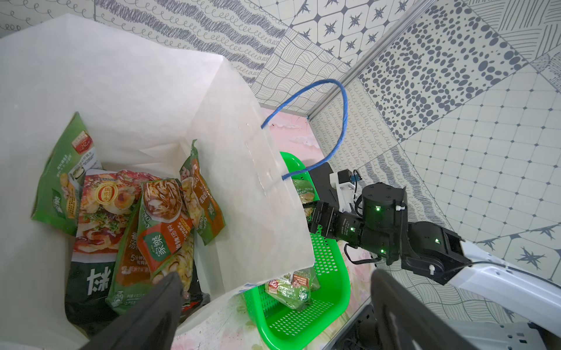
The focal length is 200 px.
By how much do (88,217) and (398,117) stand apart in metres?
0.876

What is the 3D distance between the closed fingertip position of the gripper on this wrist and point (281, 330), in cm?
34.3

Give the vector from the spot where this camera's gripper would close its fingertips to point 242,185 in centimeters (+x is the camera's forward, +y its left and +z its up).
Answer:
(21.8, 5.5, 2.8)

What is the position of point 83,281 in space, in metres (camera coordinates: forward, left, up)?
(0.238, 0.235, -0.127)

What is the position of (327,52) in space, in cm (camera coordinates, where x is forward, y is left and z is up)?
(70.2, -18.1, 39.6)

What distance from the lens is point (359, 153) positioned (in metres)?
0.843

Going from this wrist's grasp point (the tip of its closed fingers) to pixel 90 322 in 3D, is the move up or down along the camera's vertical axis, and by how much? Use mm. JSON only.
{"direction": "down", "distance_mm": 114}

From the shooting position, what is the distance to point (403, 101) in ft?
2.341

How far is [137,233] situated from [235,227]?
13.7 centimetres

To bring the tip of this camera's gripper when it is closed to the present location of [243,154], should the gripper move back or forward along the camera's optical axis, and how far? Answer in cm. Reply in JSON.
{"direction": "forward", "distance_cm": 21.1}

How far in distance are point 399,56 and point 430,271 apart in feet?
2.360

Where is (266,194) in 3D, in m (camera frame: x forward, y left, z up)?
(0.275, 0.015, -0.031)

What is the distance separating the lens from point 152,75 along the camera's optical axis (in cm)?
24.0

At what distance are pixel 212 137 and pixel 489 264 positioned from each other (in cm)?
46.6

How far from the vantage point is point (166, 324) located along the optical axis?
0.083 meters

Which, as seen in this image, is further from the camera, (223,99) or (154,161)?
(154,161)

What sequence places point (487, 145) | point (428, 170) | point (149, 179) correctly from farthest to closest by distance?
point (428, 170)
point (487, 145)
point (149, 179)

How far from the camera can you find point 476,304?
0.587m

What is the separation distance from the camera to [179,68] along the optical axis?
249 millimetres

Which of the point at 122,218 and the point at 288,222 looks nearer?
the point at 288,222

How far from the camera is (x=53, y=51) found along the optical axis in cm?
16.4

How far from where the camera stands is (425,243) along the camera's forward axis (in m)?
0.298

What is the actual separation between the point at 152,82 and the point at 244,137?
0.435ft

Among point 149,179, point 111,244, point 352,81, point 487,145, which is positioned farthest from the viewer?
point 352,81

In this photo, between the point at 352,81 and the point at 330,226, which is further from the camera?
the point at 352,81

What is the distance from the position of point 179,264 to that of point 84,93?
0.254 metres

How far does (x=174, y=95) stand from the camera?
0.282 metres
